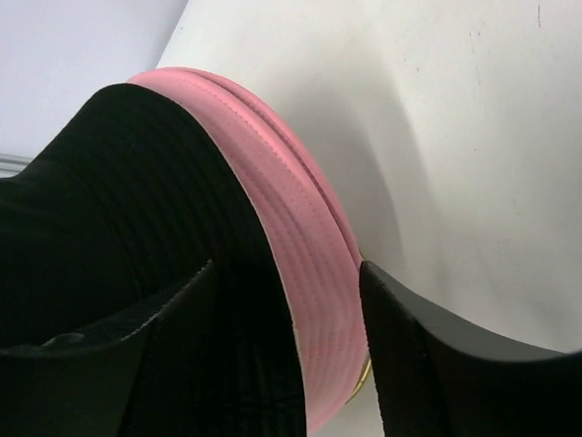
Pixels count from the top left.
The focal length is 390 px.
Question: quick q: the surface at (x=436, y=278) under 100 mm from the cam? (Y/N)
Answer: N

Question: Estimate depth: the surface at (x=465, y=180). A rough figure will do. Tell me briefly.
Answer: Depth: 209 mm.

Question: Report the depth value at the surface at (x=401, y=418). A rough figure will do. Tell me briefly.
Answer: It's about 93 mm away.

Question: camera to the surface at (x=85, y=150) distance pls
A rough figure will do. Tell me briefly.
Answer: Close to 153 mm.

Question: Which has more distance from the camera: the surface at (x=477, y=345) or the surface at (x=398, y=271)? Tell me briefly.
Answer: the surface at (x=398, y=271)

